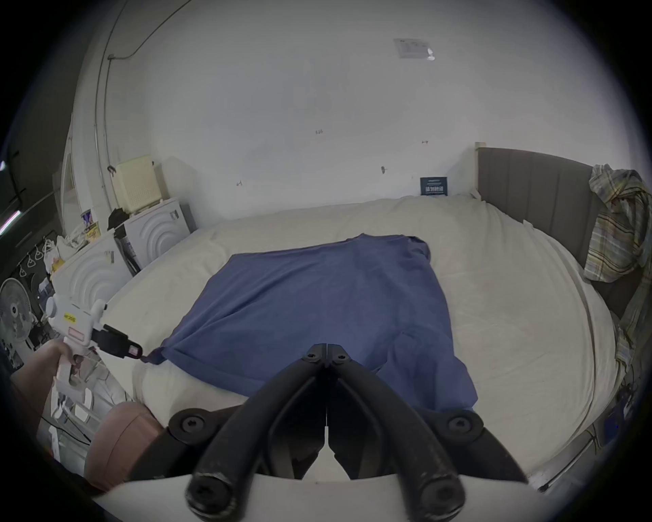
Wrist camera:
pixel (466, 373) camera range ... 7.4 inches
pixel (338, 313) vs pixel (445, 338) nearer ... pixel (445, 338)
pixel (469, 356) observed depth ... 8.7 inches
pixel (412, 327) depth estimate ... 11.1 inches
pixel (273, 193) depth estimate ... 48.4 inches
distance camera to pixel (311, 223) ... 33.8 inches
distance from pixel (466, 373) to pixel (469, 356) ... 1.7 inches
